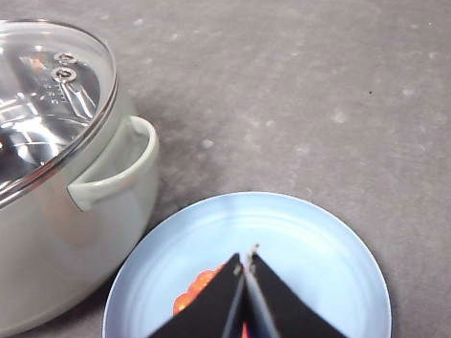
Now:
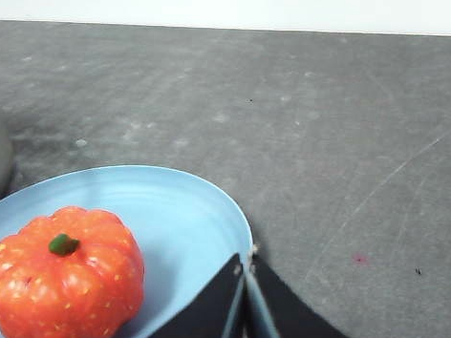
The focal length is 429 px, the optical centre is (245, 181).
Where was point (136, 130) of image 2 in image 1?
[256, 129]
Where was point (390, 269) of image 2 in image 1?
out of view
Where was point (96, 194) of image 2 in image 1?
[232, 216]
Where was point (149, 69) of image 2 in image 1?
[260, 41]
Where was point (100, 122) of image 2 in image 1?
[221, 117]
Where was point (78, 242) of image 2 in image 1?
hidden
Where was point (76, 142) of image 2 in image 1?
[203, 143]
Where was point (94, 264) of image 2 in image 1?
hidden
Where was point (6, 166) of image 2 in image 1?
[156, 189]
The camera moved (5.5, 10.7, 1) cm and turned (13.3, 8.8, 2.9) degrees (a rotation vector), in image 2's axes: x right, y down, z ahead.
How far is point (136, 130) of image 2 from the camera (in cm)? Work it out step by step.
Same point in image 1: (256, 129)
Lens distortion: small
Without the rotation = (256, 129) rotated by (-13.3, -8.8, -2.9) degrees = (189, 230)
Parallax in y = 230 - 130 = 100 px
Pixels from centre = 230 - 181 = 49 px
Depth = (focal length * move down - pixels from centre * move ahead) / parallax = (429 * 10.7 - 49 * 1) / 100 = (4590.3 - 49) / 100 = 4541.3 / 100 = 45.4 cm
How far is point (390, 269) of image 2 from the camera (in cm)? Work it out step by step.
Same point in image 1: out of view, so can't triangulate
Depth by eye ≈ 28.1 cm
